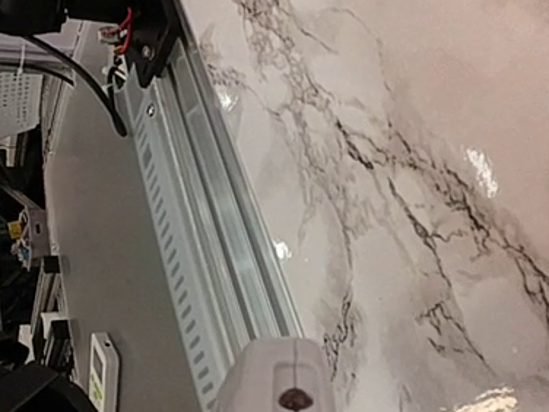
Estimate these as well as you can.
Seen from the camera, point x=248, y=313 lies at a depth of 269 mm.
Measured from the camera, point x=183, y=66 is 350 mm away.
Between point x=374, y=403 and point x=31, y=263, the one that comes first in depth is point x=374, y=403.
